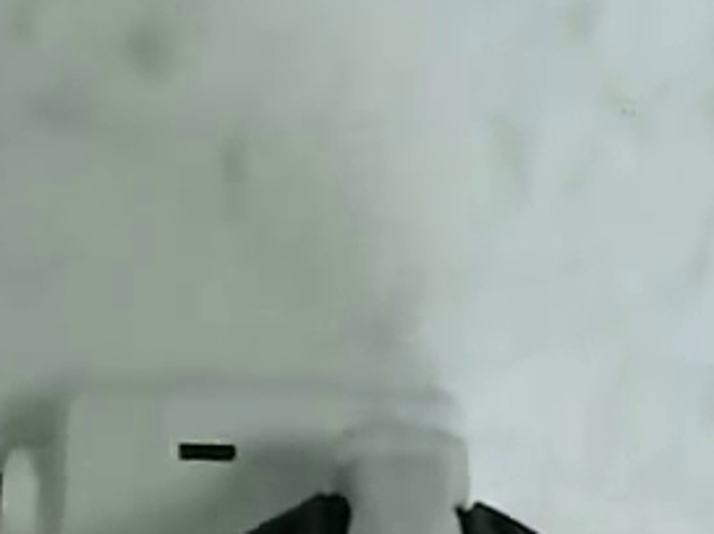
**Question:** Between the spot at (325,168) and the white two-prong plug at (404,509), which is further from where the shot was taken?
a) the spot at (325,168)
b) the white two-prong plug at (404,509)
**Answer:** a

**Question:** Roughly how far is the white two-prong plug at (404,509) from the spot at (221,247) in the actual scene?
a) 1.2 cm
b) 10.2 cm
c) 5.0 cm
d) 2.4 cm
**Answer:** c

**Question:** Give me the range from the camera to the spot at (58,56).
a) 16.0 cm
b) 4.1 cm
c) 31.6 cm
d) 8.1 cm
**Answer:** a

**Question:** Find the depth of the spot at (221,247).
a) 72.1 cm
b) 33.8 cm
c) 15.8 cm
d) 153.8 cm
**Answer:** c

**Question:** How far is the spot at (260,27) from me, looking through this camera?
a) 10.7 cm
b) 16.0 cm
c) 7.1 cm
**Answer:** b

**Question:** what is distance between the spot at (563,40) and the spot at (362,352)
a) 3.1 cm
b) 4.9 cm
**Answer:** b

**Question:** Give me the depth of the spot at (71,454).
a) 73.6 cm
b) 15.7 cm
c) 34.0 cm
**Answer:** b

